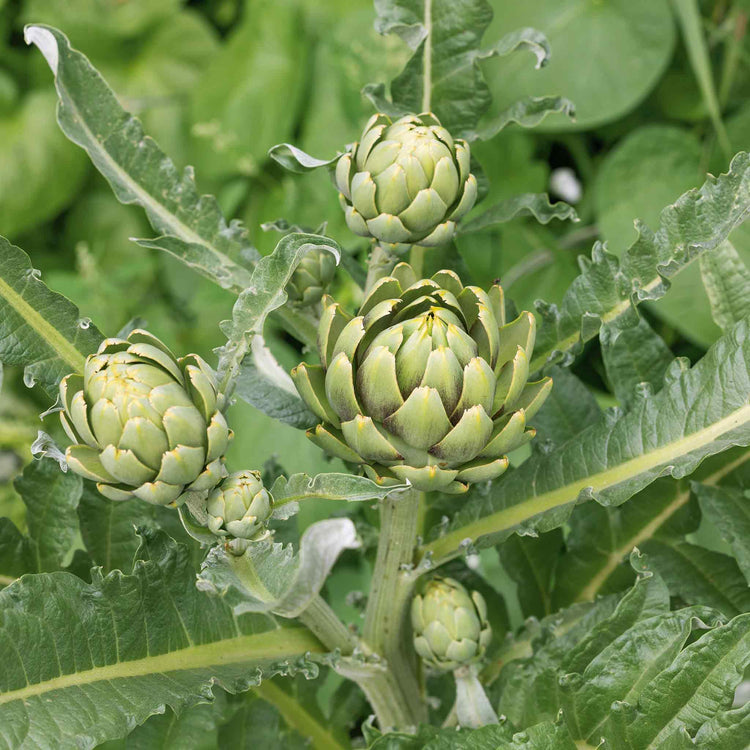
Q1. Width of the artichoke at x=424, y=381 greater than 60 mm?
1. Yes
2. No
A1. 1.

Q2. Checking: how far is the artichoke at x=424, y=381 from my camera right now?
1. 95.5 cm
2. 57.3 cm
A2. 2.

